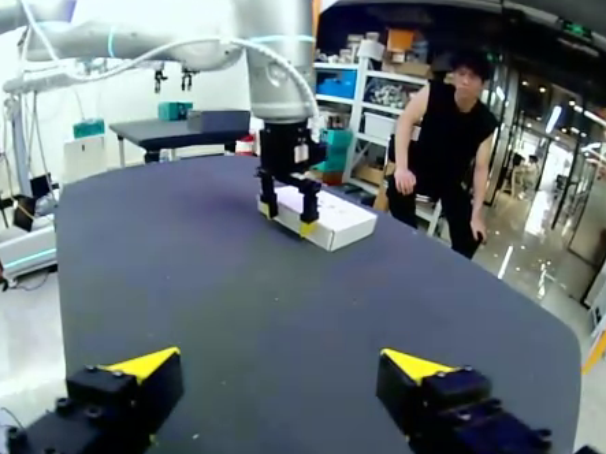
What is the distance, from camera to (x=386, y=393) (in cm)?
10.3

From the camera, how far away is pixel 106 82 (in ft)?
7.09

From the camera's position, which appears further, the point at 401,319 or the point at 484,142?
the point at 484,142

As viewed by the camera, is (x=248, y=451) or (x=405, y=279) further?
(x=405, y=279)

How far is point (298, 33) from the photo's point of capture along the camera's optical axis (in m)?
0.33

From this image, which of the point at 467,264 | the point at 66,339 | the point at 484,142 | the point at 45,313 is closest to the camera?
the point at 66,339

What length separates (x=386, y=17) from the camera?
2776 millimetres

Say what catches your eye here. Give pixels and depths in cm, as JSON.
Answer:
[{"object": "box", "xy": [338, 220], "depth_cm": 51.3}]

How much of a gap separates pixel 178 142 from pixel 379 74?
2.19 m

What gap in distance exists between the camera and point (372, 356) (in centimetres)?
29.7

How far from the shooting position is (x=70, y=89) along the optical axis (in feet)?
6.26

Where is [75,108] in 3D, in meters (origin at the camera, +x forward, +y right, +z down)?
(2.047, -2.257, -1.266)

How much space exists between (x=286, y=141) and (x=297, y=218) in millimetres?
152

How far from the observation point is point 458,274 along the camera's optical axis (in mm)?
493

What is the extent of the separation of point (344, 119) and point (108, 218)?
2.97 meters

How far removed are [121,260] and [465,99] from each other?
4.933ft

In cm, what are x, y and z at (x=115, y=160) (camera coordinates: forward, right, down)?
(247.2, -193.1, -72.8)

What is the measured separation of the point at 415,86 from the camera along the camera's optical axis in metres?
2.46
